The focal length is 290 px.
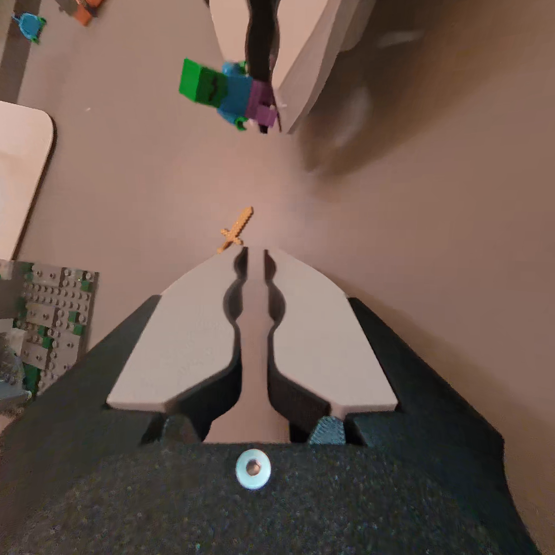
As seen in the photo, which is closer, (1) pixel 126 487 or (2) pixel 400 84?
(1) pixel 126 487

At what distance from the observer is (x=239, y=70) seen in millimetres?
114

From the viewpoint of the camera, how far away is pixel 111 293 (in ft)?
0.68

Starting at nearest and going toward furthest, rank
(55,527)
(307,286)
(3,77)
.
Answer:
1. (55,527)
2. (307,286)
3. (3,77)

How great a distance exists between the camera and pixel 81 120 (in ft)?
0.76

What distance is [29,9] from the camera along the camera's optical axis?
0.886 feet

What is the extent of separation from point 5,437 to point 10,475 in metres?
0.24

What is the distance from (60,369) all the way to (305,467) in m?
0.23

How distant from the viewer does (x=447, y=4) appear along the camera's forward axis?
151 millimetres

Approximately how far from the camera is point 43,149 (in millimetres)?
239

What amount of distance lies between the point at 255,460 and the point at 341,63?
19.8cm

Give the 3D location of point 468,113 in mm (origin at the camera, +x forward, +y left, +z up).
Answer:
(145, -92, 80)

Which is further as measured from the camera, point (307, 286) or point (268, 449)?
point (307, 286)

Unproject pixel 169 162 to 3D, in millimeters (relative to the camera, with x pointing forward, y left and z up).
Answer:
(200, 78, 82)

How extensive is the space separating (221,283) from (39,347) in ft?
0.69

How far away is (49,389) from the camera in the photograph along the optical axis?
6.2 cm

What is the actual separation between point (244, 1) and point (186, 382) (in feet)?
0.47

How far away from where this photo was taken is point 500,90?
0.464 feet

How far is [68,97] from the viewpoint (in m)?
0.24

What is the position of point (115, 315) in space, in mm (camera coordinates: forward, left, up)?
(204, 119, -28)

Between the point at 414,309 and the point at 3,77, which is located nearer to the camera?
the point at 414,309

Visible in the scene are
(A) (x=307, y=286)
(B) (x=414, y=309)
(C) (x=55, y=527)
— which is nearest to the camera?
(C) (x=55, y=527)

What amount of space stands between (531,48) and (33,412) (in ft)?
0.75
